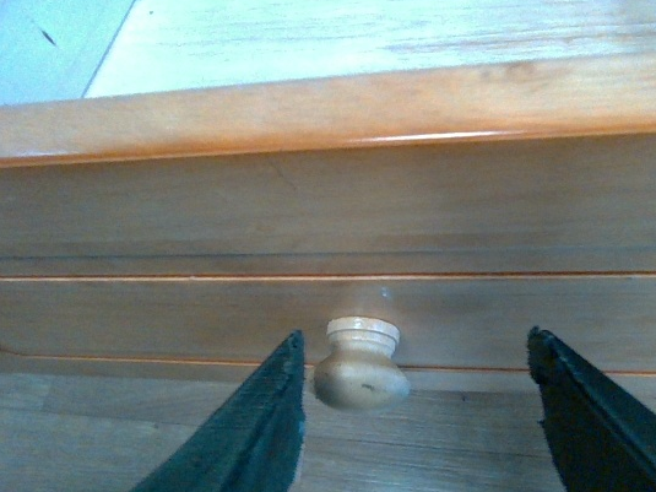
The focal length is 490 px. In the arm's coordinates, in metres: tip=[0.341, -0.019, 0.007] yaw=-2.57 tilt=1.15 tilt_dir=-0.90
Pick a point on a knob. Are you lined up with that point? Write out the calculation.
Knob: at (361, 365)
Going straight down, the gripper lands at: (421, 372)
Offset right in the picture ≈ -0.012 m
Offset up in the picture ≈ 0.000 m
Picture right, in the arm's axes = (cos(yaw), sin(yaw)) = (cos(-2.57), sin(-2.57)) = (-0.841, -0.541)
Picture up, in the arm's axes = (-sin(yaw), cos(yaw)) = (0.541, -0.841)
Move = offset right × picture right + offset up × picture up = -0.012 × (-0.841, -0.541) + 0.000 × (0.541, -0.841) = (0.010, 0.006) m
Goal = tip + move = (0.341, -0.019) + (0.010, 0.006) = (0.351, -0.013) m
Distance to move = √(0.010² + 0.006²) = 0.012 m
Lined up (within 0.02 m)? 0.012 < 0.02, so yes
